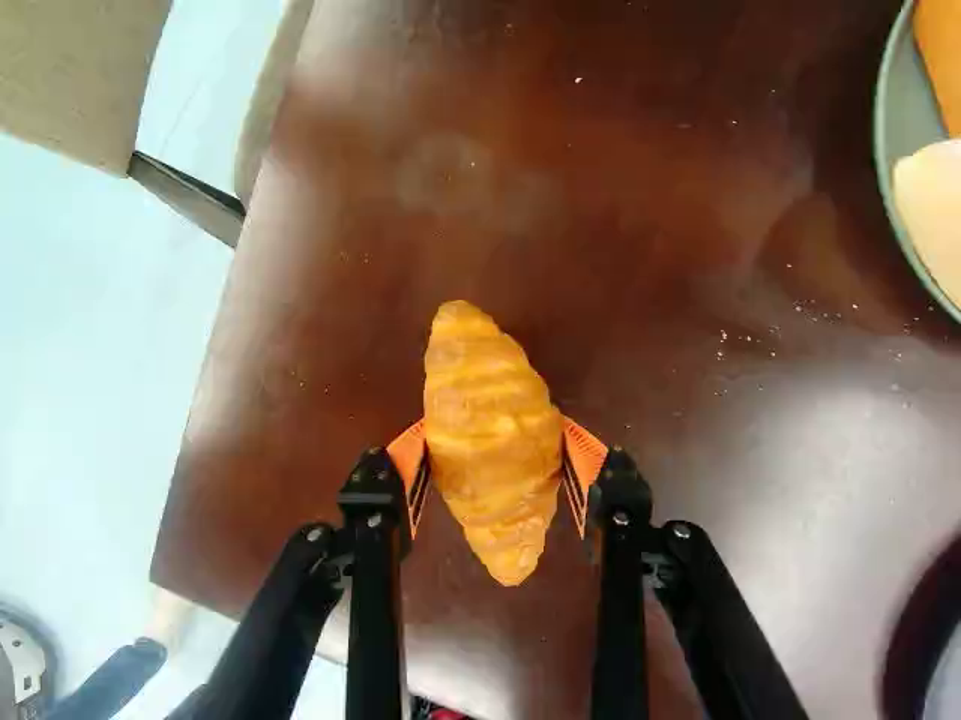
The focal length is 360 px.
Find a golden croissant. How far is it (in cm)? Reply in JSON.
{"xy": [491, 420], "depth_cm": 15.4}
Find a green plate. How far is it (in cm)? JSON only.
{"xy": [895, 128], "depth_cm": 18.3}
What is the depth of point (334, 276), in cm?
21.8
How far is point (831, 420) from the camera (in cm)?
20.9
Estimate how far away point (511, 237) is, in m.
0.211
